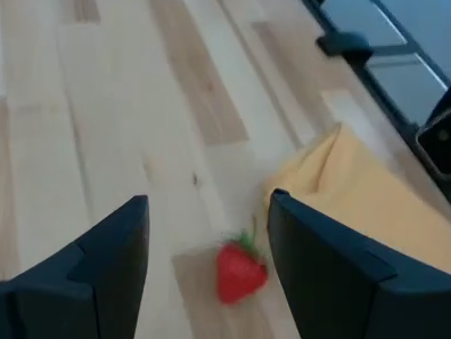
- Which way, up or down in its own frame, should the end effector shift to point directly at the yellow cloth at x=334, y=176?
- down
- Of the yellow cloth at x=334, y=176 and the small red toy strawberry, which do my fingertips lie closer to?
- the small red toy strawberry
